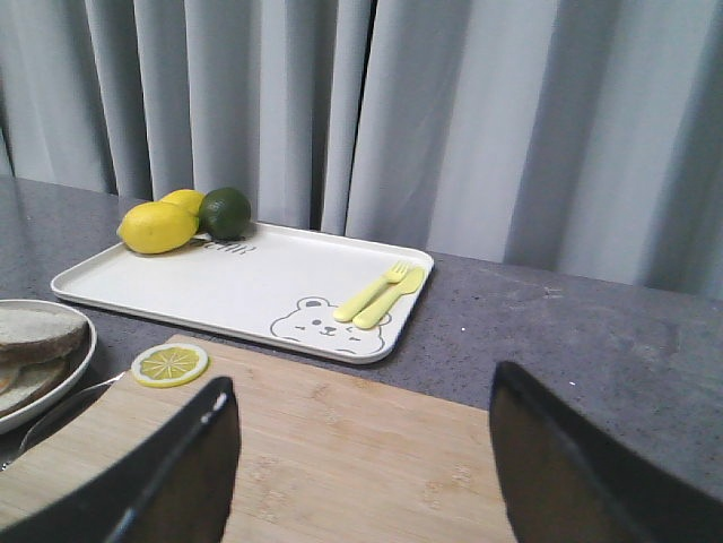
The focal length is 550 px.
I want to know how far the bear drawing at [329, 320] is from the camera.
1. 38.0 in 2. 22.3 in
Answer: 2
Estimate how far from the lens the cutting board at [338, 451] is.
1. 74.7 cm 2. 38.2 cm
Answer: 2
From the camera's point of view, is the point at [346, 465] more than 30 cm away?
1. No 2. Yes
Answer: 2
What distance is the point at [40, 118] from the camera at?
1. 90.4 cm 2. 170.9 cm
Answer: 1
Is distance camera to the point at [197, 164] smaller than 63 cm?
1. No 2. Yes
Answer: 1
